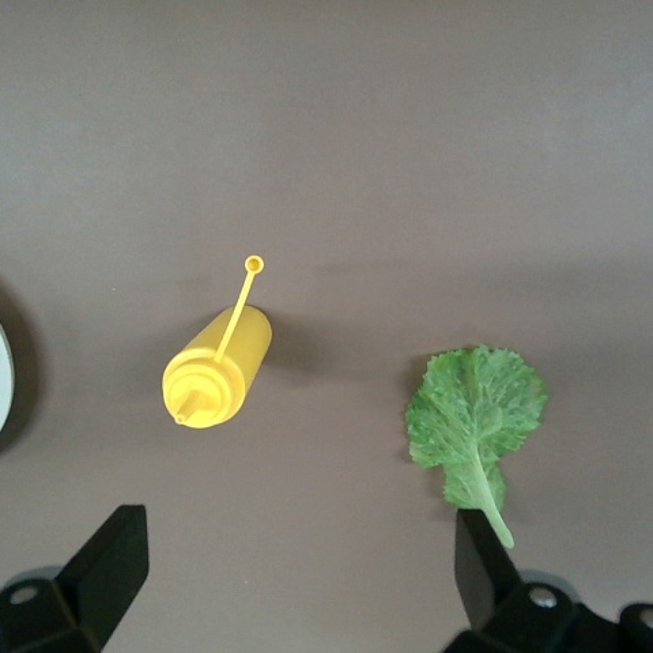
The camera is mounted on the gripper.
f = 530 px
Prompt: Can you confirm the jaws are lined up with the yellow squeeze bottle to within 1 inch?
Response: No.

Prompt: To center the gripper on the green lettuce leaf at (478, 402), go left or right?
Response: Right.

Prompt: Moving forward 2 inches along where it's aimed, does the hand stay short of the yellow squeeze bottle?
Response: Yes.

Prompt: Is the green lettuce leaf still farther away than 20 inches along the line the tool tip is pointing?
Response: No.

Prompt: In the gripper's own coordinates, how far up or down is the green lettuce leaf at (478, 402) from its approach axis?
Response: Down: 1.2 inches.

